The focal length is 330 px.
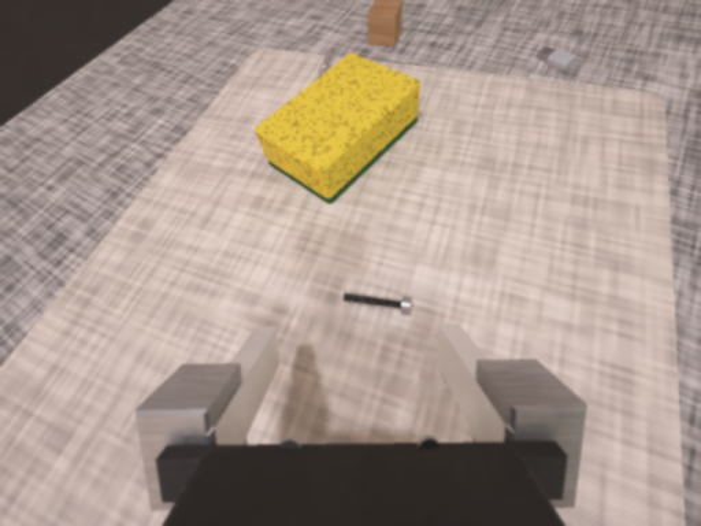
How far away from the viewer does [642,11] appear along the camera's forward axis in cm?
33.0

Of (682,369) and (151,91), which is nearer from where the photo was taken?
(682,369)

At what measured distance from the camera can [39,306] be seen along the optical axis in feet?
0.808

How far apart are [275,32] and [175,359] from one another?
0.374m

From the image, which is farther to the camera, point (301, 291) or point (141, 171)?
point (141, 171)

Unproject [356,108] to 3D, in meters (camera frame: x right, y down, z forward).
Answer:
(0.005, -0.115, 0.249)

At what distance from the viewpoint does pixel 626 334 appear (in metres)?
0.191

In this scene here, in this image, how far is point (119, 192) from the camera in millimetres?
293

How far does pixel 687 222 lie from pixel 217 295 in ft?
1.047

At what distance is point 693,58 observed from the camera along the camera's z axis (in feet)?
0.957

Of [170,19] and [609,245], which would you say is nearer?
[609,245]

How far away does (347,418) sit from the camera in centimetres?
18.6

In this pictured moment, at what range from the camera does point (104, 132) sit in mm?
335

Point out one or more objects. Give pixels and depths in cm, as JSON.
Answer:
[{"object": "plug", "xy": [556, 58], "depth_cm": 30.0}, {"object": "bolt", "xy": [381, 302], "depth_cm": 20.8}, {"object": "sponge", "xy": [340, 125], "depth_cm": 24.3}, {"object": "cube", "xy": [385, 22], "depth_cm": 33.1}]

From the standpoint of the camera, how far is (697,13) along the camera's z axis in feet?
1.049

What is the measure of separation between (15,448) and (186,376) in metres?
0.190

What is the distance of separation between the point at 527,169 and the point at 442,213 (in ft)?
0.250

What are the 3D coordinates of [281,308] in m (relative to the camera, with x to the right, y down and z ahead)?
(-0.046, 0.030, 0.222)
